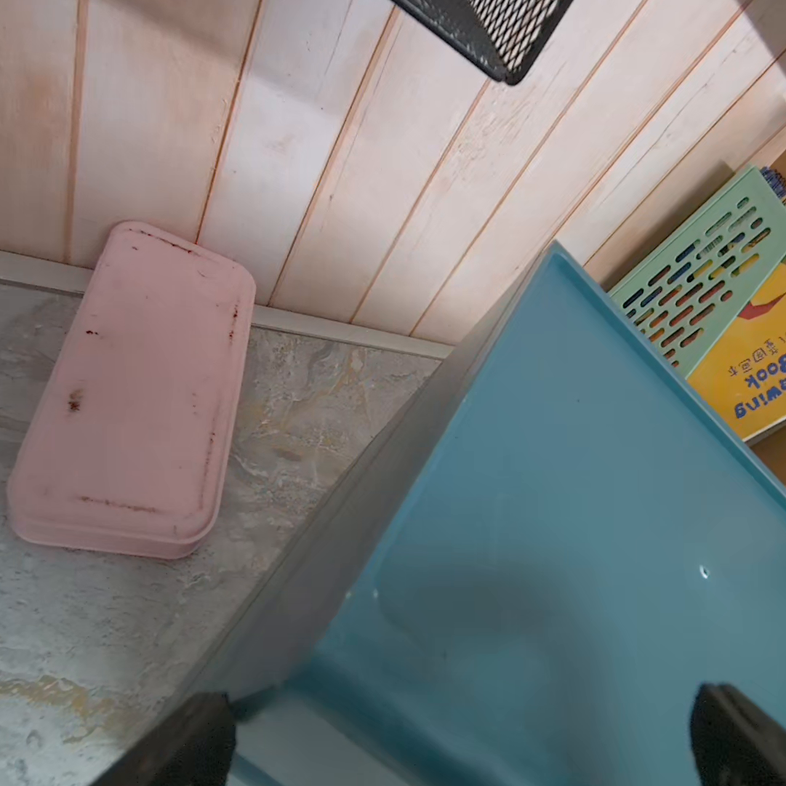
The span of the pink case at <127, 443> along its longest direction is 19.6 centimetres.
